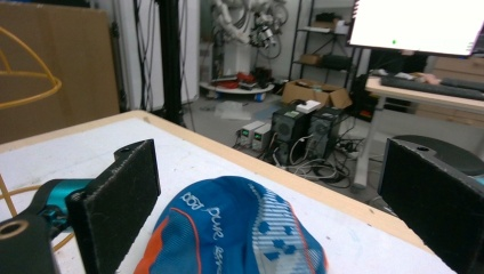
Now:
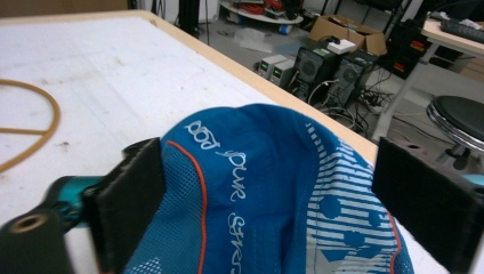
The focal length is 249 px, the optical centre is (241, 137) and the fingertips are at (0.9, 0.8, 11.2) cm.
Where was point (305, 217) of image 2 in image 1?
[251, 236]
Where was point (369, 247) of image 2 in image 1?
[288, 247]
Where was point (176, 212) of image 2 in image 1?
[180, 250]
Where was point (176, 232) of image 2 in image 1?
[181, 263]
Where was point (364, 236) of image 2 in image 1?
[284, 241]
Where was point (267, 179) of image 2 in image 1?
[235, 222]
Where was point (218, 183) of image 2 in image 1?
[204, 227]
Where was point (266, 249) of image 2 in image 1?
[234, 261]
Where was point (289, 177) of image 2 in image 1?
[245, 217]
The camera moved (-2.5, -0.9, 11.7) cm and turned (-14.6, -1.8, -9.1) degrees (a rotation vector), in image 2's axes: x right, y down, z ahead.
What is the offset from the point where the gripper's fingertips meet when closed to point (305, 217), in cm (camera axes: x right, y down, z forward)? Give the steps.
In image 1: (251, 236)
Lens distortion: small
With the camera's turn undone = (251, 236) rotated by (14.6, 1.8, 9.1) degrees = (248, 169)
Disparity in x = 248 - 305 = -57 px
Pixels from centre = 248 - 241 = 7 px
Depth = (focal length * move right - pixels from centre * move ahead) / disparity = (249 * (-2.5) - 7 * 11.7) / (-57) = (-622.5 - 81.9) / (-57) = -704.4 / (-57) = 12.4 cm
Right of the camera = (x - centre x) * depth / focal length = (305 - 241) * 12.4 / 249 = 3.2 cm
Down from the camera = (y - centre y) * depth / focal length = (217 - 137) * 12.4 / 249 = 4.0 cm
Offset = (right, down, depth) - fingertips = (3.2, 4.0, 12.4) - (0.9, 0.8, 11.2) = (2.3, 3.2, 1.2) cm
Between the fingers? no
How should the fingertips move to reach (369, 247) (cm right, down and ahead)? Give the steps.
In image 1: (288, 247)
Lens distortion: small
With the camera's turn undone = (288, 247) rotated by (14.6, 1.8, 9.1) degrees = (280, 184)
Disparity in x = 280 - 369 = -89 px
Pixels from centre = 280 - 241 = 39 px
Depth = (focal length * move right - pixels from centre * move ahead) / disparity = (249 * (-2.5) - 39 * 11.7) / (-89) = (-622.5 - 456.3) / (-89) = -1078.8 / (-89) = 12.1 cm
Right of the camera = (x - centre x) * depth / focal length = (369 - 241) * 12.1 / 249 = 6.2 cm
Down from the camera = (y - centre y) * depth / focal length = (247 - 137) * 12.1 / 249 = 5.3 cm
Offset = (right, down, depth) - fingertips = (6.2, 5.3, 12.1) - (0.9, 0.8, 11.2) = (5.3, 4.5, 0.9) cm
Between the fingers? no
